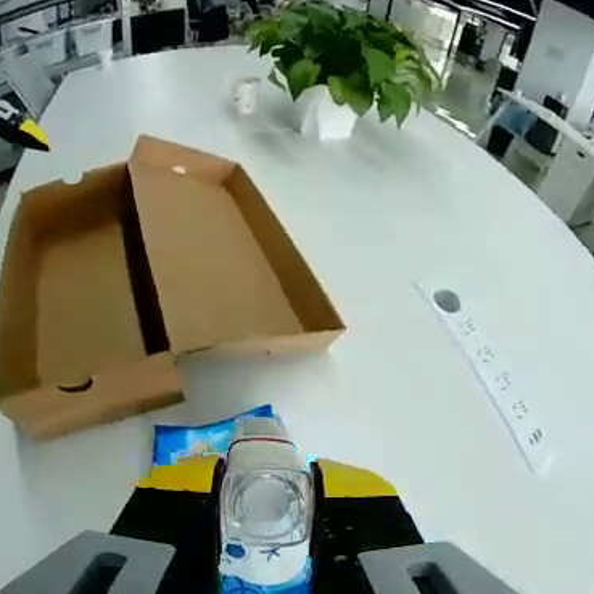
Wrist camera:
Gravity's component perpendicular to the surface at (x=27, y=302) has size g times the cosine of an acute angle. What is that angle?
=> around 86 degrees
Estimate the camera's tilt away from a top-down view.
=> around 40 degrees
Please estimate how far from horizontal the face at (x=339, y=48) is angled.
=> around 86 degrees
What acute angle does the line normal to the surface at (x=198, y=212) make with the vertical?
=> around 30 degrees
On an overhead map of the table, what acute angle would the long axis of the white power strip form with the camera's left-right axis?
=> around 64 degrees
